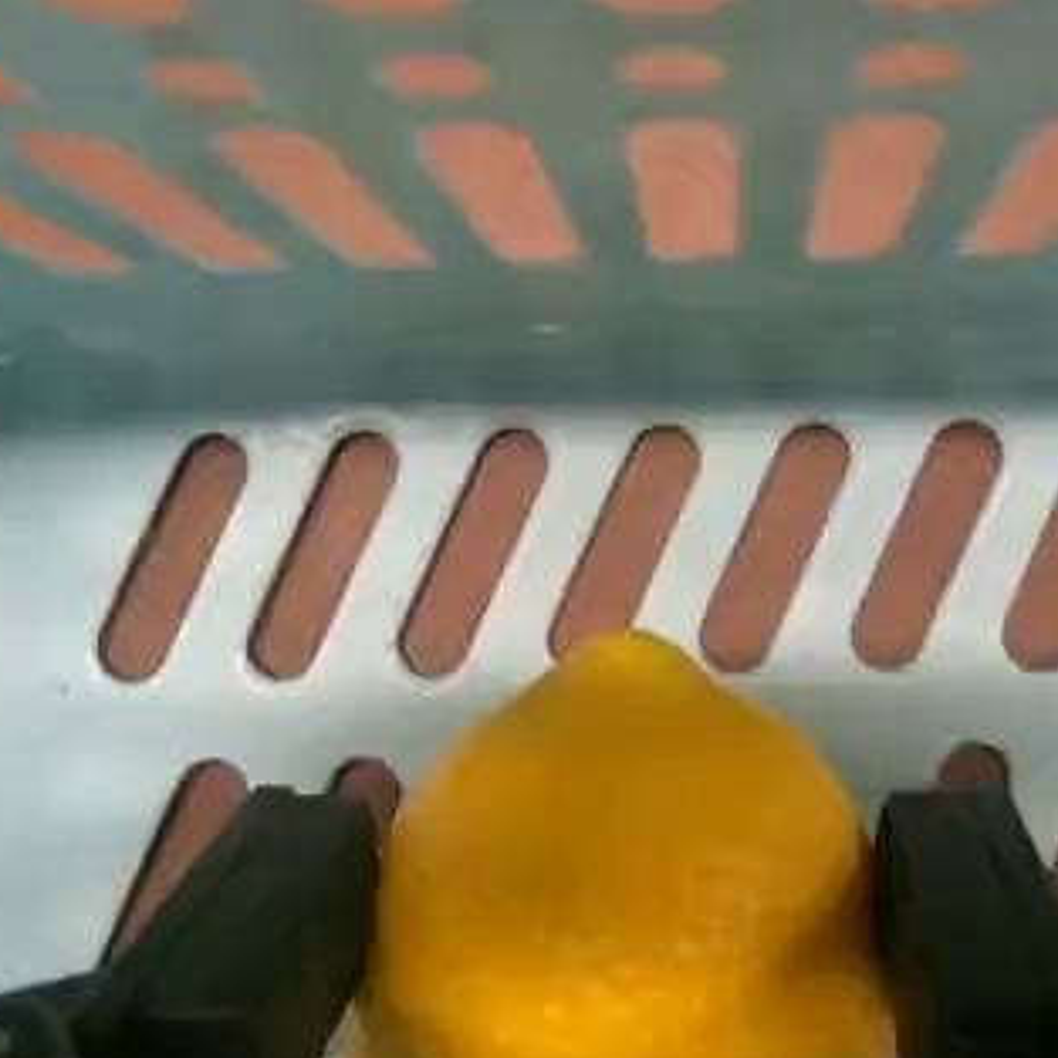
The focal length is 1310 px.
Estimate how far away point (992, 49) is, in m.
0.105
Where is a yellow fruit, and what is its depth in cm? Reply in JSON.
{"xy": [623, 1008], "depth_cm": 11.8}
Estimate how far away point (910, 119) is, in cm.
12.0
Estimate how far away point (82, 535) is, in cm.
18.9
